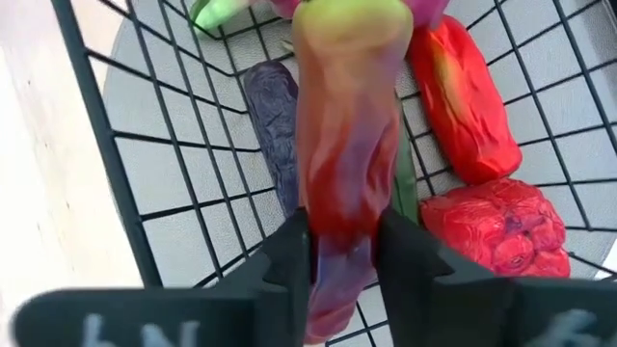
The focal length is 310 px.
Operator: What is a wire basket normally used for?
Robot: Holding or storing items
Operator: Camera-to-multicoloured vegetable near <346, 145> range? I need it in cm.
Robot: 8.5 centimetres
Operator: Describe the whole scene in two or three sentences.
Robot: A dark gripper holds a long, shiny object coloured red, purple and yellowish green. Behind it is a black wire basket containing other colourful items, including a long red one, a bumpy red one and a dark purple one. A pale surface shows through the wires and along the left side.
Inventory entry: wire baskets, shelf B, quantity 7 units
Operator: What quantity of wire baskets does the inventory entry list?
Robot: The entry lists 7 units.
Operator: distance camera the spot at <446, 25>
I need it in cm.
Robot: 19.1 centimetres
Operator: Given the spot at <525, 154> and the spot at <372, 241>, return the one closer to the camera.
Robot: the spot at <372, 241>
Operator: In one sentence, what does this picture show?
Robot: A gripper is holding a long, shiny, multicoloured object over a black wire basket with colourful produce-like items in it.
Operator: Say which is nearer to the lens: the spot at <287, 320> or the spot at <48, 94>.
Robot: the spot at <287, 320>
